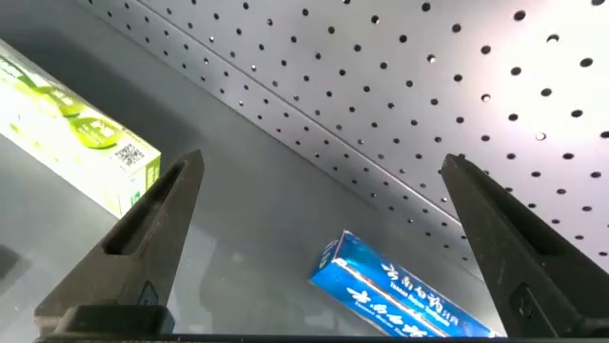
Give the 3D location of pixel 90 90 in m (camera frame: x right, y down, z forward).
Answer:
(-0.202, -0.079, 0.293)

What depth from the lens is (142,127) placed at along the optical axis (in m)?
0.292

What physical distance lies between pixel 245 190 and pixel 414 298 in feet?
0.574

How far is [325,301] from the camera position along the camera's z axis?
270 mm

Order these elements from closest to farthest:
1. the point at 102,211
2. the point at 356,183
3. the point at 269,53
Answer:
the point at 102,211, the point at 269,53, the point at 356,183

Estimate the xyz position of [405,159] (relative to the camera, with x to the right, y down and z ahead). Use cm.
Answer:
(9.9, -1.2, 28.8)

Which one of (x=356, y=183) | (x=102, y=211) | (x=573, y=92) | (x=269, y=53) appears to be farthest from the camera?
(x=356, y=183)

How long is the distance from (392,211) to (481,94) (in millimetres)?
156

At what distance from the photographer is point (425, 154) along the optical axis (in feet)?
0.902

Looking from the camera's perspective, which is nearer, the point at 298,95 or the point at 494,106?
the point at 494,106

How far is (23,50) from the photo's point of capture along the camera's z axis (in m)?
0.296

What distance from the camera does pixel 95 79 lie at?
301 millimetres

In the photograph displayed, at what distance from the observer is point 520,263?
0.255ft

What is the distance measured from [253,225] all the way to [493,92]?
220 millimetres

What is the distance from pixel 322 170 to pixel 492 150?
0.544 feet

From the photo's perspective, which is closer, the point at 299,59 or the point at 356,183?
the point at 299,59

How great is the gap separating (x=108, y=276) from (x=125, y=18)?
348 mm

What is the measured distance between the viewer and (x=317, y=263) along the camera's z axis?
27.5cm

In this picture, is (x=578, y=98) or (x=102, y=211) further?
(x=102, y=211)

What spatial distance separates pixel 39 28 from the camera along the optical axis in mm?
313

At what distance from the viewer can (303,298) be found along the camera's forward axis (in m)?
0.265

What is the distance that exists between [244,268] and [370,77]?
0.192 metres

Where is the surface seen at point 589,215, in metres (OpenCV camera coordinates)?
(0.231, 0.034, 0.241)
